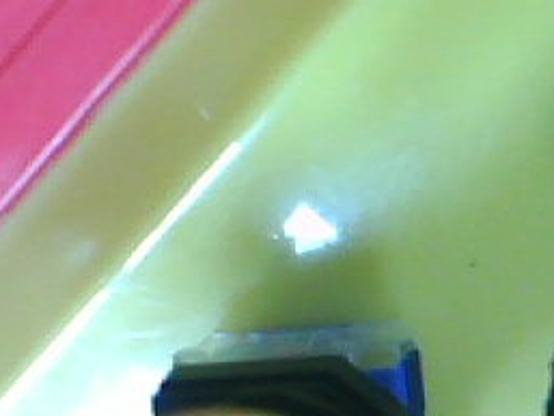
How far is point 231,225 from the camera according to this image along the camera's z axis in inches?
6.85

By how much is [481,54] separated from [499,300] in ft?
0.127

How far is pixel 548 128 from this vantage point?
16.5cm

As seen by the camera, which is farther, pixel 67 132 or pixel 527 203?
pixel 527 203

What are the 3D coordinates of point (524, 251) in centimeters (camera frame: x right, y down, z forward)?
(3.9, 0.7, 16.7)

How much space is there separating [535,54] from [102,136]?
68 mm

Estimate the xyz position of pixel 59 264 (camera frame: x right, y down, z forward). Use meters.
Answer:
(-0.034, 0.009, 0.168)

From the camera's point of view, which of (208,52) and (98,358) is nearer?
(208,52)

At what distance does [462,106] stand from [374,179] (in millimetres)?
18

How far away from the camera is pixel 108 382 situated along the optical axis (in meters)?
0.179

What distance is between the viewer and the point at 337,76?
0.169 m

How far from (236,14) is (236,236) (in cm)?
4.0

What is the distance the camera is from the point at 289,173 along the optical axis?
0.172 meters

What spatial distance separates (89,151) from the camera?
150 millimetres

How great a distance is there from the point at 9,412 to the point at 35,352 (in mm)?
12

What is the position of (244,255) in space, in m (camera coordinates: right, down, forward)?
(-0.005, 0.008, 0.174)

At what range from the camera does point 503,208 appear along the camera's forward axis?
0.167m

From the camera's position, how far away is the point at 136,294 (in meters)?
0.177

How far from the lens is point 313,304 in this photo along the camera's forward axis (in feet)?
0.567

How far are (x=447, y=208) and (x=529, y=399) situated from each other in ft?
0.106

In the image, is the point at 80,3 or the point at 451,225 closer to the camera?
the point at 80,3
